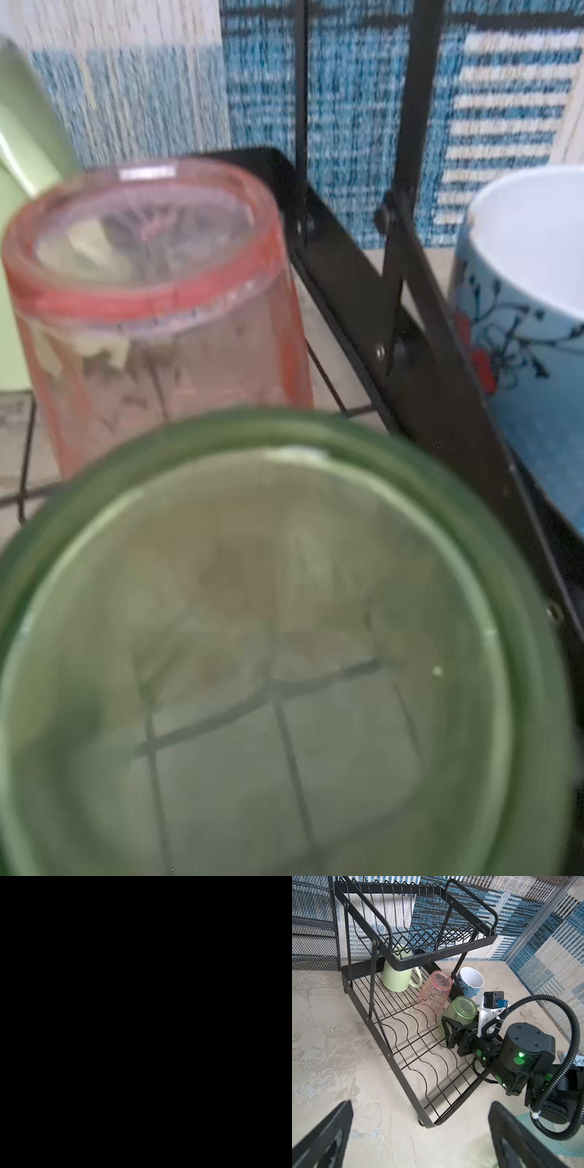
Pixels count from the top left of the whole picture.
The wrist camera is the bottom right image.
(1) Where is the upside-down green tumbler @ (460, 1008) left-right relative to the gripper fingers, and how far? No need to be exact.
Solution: It comes to 10 cm right.
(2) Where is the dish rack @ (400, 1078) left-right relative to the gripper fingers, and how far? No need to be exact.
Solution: It comes to 4 cm left.
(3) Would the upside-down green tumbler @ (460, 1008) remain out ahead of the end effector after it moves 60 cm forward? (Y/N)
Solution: N
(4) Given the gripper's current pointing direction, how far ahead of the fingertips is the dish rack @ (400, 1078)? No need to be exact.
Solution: That'd be 19 cm.
